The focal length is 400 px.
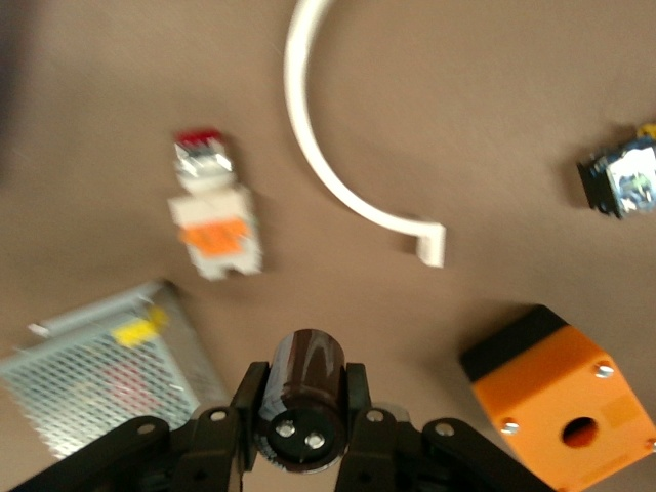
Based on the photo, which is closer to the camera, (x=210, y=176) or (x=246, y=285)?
(x=210, y=176)

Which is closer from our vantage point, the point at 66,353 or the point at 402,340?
the point at 66,353

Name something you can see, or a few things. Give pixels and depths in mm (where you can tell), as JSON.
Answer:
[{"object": "metal mesh box", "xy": [92, 368]}, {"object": "capacitor", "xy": [302, 394], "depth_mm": 126}, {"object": "white-orange indicator", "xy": [212, 219], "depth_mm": 212}]

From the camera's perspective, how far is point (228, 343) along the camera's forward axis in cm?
26.7

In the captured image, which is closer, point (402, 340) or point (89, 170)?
point (89, 170)

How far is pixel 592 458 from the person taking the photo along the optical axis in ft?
0.744

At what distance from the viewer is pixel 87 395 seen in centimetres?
23.2

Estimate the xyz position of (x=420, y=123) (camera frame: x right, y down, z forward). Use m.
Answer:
(0.051, -0.073, 0.227)

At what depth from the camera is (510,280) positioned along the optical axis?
25.7 cm

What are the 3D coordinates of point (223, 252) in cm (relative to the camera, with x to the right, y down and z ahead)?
(-6.0, 0.1, 22.1)

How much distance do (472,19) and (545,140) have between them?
8.0 cm

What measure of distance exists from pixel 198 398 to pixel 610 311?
0.900 feet

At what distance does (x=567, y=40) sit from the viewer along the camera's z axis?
215 mm

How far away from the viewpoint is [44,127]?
0.225 m

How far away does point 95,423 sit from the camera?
23.8 cm

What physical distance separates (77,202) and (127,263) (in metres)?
0.046

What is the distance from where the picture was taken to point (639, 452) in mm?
226

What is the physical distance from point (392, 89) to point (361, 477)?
196mm
